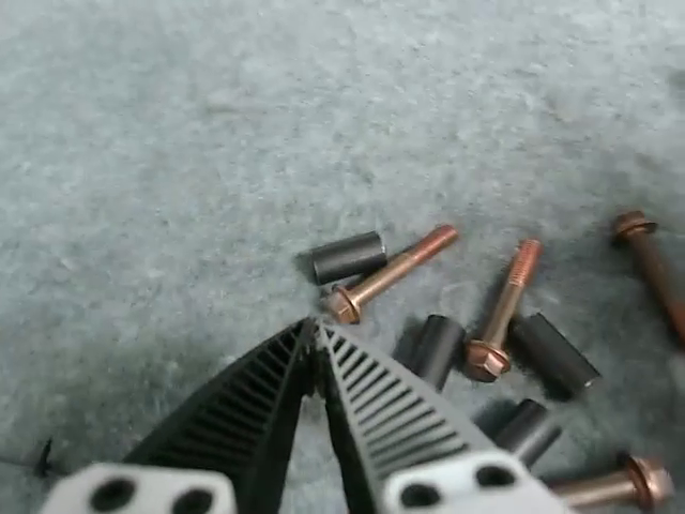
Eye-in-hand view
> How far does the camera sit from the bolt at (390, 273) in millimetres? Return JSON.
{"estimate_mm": 216}
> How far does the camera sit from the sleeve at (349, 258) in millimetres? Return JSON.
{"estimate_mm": 216}
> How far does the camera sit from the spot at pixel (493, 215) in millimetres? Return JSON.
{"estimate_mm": 240}
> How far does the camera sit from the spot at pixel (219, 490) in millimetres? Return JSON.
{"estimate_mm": 73}
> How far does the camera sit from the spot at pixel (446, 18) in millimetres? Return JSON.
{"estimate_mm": 330}
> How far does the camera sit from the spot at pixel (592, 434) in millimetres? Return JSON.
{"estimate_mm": 183}
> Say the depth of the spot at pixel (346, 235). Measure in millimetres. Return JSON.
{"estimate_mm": 238}
